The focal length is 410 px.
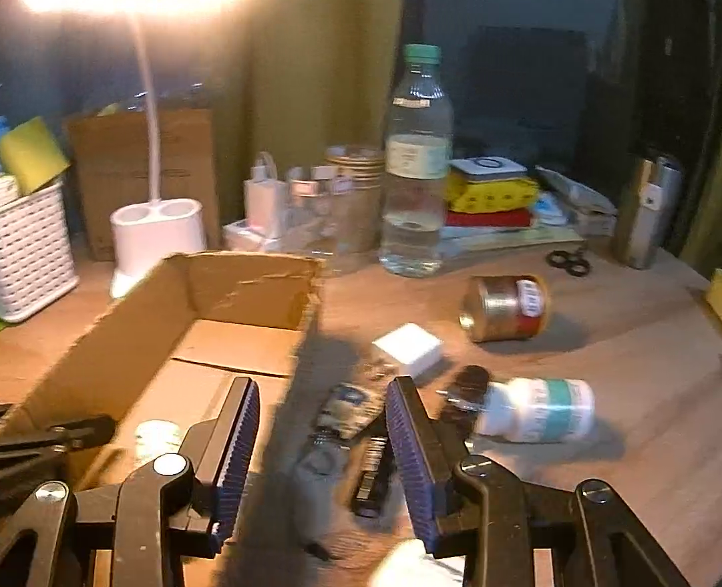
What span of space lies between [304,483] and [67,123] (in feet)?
1.288

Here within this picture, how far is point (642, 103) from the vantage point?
34.09 inches

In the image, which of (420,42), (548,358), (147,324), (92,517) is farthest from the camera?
(420,42)

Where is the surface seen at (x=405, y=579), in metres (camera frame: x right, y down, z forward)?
(0.023, 0.129, 0.153)

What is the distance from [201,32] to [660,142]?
111.8 centimetres

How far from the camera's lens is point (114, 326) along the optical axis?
0.756 feet

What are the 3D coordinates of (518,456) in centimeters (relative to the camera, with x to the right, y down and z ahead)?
(10.5, 10.7, 24.3)

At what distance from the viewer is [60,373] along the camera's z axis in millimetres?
181

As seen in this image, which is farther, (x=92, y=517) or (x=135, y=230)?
(x=135, y=230)

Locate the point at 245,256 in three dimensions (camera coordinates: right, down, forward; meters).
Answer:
(-0.088, -0.029, 0.306)

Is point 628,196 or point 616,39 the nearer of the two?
point 628,196

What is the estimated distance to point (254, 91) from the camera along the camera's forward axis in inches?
18.04

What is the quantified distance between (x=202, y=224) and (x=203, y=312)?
0.351 ft

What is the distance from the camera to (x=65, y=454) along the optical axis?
0.139 meters

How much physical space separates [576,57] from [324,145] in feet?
2.143

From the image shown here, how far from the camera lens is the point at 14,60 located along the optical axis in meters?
0.318

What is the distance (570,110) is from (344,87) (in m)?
0.587

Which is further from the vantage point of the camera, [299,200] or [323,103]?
[323,103]

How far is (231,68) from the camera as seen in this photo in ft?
1.428

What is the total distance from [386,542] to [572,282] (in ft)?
1.230

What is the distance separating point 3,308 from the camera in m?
0.280

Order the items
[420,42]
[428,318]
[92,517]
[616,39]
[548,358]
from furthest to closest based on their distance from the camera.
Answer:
[616,39] > [420,42] > [428,318] > [548,358] > [92,517]

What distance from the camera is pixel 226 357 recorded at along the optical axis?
299 millimetres
